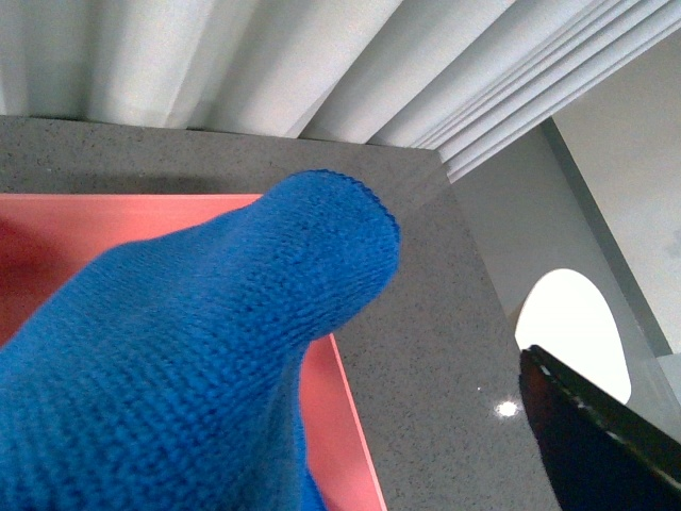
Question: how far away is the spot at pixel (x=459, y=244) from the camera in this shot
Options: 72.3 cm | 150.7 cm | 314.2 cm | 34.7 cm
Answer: 72.3 cm

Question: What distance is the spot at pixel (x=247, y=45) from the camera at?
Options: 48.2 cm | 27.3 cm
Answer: 48.2 cm

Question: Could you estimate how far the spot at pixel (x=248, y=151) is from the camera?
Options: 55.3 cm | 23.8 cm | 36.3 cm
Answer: 55.3 cm

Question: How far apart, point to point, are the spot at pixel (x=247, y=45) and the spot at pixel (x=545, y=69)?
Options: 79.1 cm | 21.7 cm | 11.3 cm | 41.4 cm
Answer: 41.4 cm

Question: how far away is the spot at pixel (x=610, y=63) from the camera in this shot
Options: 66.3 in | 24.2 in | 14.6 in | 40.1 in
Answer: 24.2 in

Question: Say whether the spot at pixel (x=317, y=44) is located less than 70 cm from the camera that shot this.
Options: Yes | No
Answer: Yes

